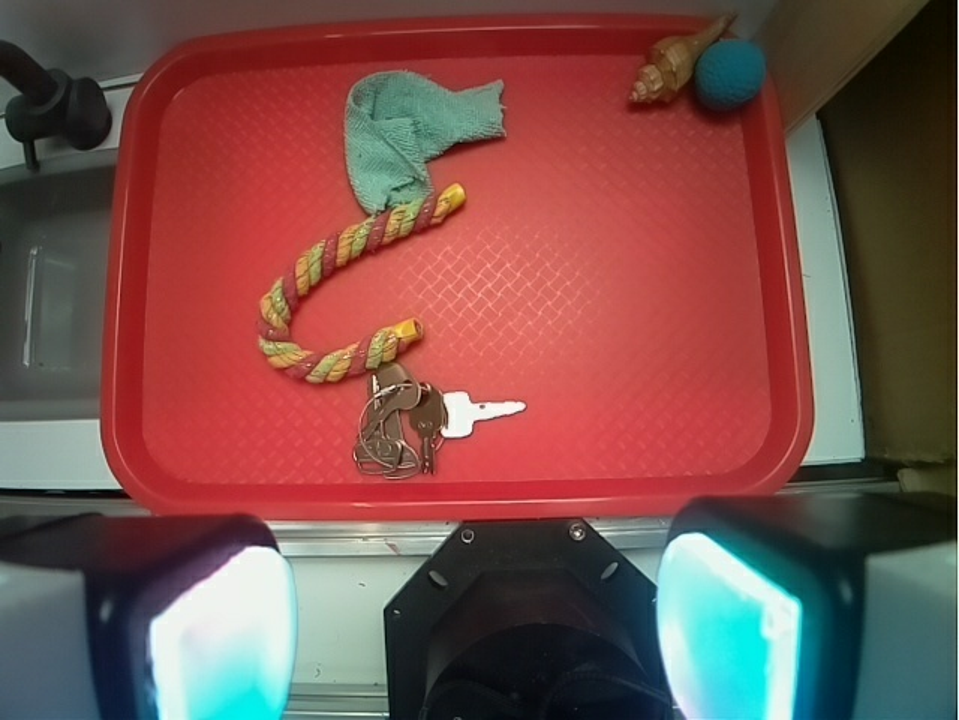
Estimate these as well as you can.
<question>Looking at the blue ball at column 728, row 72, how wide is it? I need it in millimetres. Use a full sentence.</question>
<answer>The width of the blue ball at column 728, row 72 is 40 mm.</answer>
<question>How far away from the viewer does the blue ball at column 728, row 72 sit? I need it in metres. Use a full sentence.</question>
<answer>Along the camera's viewing axis, the blue ball at column 728, row 72 is 0.265 m out.</answer>
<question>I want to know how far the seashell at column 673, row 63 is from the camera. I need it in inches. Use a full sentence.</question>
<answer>Along the camera's viewing axis, the seashell at column 673, row 63 is 10.7 in out.</answer>
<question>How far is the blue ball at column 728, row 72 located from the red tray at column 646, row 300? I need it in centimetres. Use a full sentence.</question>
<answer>A string stretched from the blue ball at column 728, row 72 to the red tray at column 646, row 300 would measure 13.7 cm.</answer>
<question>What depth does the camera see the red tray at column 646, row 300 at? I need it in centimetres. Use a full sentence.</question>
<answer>The distance from the camera to the red tray at column 646, row 300 is 28.7 cm.</answer>
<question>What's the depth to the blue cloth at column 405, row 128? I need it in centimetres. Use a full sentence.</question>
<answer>In camera coordinates, the blue cloth at column 405, row 128 has a depth of 28.3 cm.</answer>
